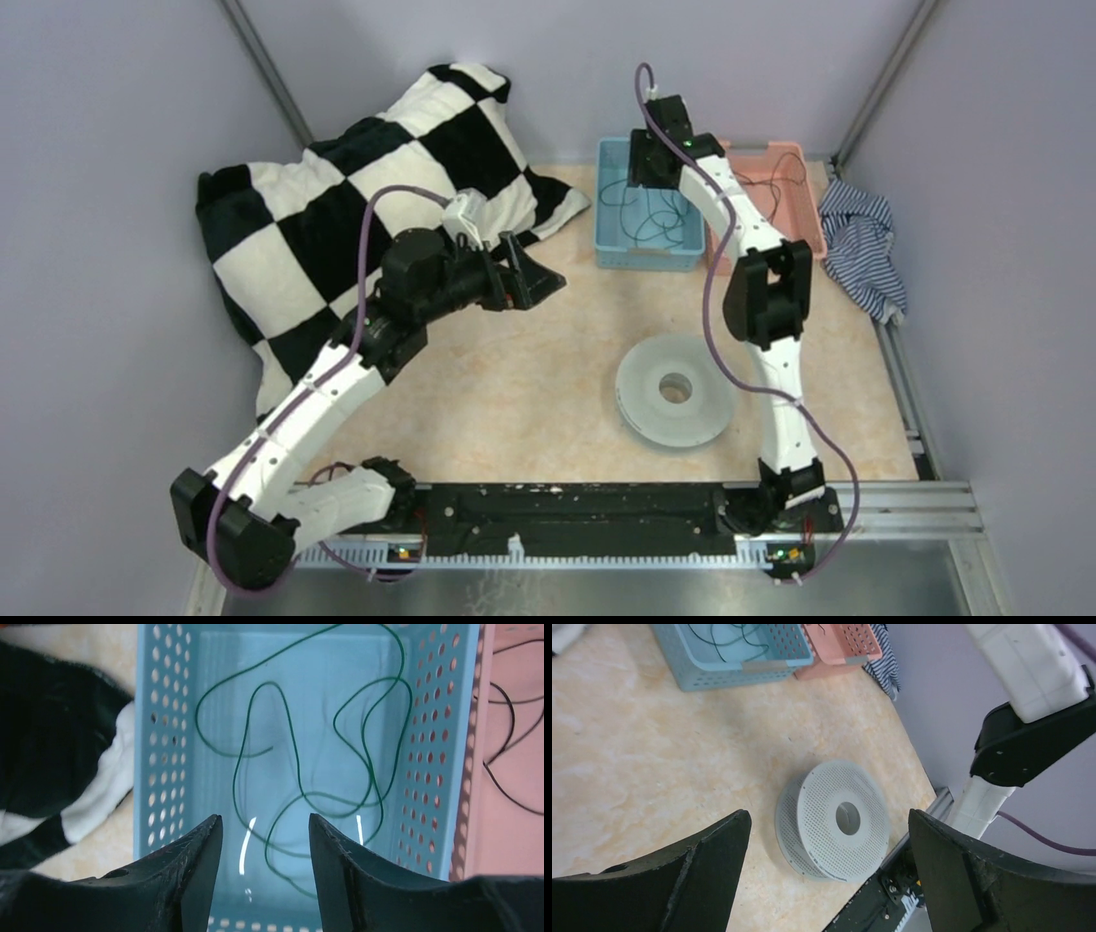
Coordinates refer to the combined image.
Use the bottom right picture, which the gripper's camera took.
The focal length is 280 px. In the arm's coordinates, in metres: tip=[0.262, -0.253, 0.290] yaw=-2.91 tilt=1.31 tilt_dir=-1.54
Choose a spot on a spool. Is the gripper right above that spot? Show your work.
Spool: pixel (815, 823)
Where the gripper would land: (693, 854)
Offset right in the picture ≈ 0.142 m
Offset up in the picture ≈ 0.051 m
Picture right, in the arm's axes = (cos(yaw), sin(yaw)) = (cos(-2.91), sin(-2.91)) = (-0.973, -0.230)
Picture up, in the arm's axes = (-sin(yaw), cos(yaw)) = (0.230, -0.973)
Move = offset right × picture right + offset up × picture up = 0.142 × (-0.973, -0.230) + 0.051 × (0.230, -0.973) = (-0.126, -0.082) m
Goal = tip + move = (0.262, -0.253) + (-0.126, -0.082) = (0.136, -0.335) m
Distance to move = √((-0.126)² + (-0.082)²) = 0.150 m
Lined up (within 0.02 m)? 0.150 ≥ 0.02, so no
